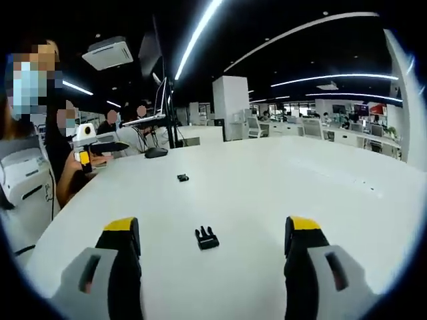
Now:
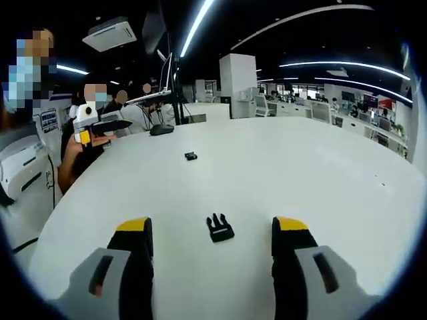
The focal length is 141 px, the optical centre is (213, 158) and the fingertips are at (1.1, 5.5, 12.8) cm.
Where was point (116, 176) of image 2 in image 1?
[112, 194]
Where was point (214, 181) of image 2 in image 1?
[204, 199]
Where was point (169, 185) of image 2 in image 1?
[163, 203]
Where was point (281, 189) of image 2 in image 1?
[269, 204]
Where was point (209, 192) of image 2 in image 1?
[199, 209]
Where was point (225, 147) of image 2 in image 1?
[217, 169]
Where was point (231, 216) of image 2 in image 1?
[218, 228]
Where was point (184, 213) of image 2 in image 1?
[175, 226]
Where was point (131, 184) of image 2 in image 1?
[127, 202]
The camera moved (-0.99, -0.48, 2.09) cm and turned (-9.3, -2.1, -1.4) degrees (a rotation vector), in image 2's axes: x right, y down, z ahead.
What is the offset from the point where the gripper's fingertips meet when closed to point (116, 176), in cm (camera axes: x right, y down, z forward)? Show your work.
Same point in image 1: (112, 194)
Lens distortion: too large to triangulate
Depth by eye ≈ 23.5 cm
Right of the camera ≈ -19.7 cm
Down from the camera ≈ 3.6 cm
Offset = (right, down, depth) - fingertips = (-19.7, 3.6, 23.5) - (1.1, 5.5, 12.8) = (-20.8, -1.9, 10.7) cm
Is that point where the fingertips would close? no
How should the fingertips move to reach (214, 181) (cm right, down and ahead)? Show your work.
Same point in image 1: (204, 199)
Lens distortion: small
Without the rotation = (204, 199) rotated by (9.3, 2.1, 1.4) degrees = (209, 175)
Shift in y = 175 - 181 = -6 px, too small to triangulate
Depth by eye ≈ 20.9 cm
Right of the camera = (x - centre x) × depth / focal length = (214 - 213) × 20.9 / 141 = 0.1 cm
Down from the camera = (y - centre y) × depth / focal length = (181 - 158) × 20.9 / 141 = 3.4 cm
Offset = (right, down, depth) - fingertips = (0.1, 3.4, 20.9) - (1.1, 5.5, 12.8) = (-1.0, -2.1, 8.1) cm
Is that point where the fingertips would close? no
